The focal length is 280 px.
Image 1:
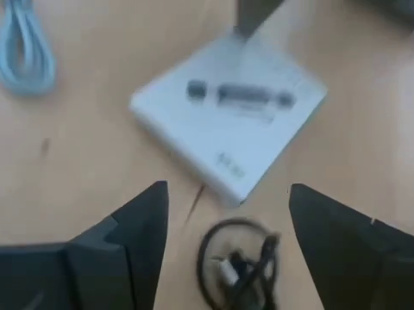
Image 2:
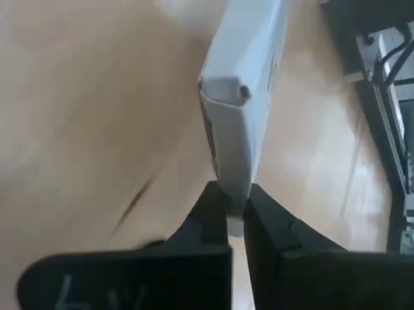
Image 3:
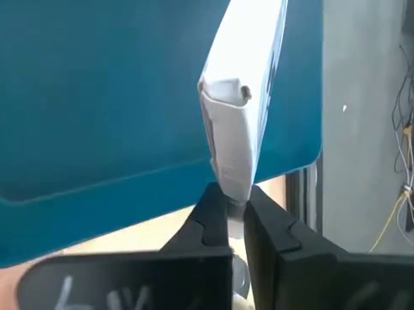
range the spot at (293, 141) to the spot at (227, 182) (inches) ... 7
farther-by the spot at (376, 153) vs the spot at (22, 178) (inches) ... 78
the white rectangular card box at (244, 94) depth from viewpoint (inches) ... 2
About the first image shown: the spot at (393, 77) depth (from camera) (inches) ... 11
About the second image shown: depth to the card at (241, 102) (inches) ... 2
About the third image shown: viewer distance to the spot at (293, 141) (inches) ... 10
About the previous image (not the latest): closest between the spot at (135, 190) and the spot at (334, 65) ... spot at (135, 190)
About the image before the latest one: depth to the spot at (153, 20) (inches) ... 5
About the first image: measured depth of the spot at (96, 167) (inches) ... 6
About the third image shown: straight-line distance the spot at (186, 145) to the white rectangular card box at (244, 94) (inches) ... 7
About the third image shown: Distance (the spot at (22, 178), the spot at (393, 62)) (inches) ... 101
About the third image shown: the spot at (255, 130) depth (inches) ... 3
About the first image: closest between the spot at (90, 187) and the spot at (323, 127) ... spot at (90, 187)
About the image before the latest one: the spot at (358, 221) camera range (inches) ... 15
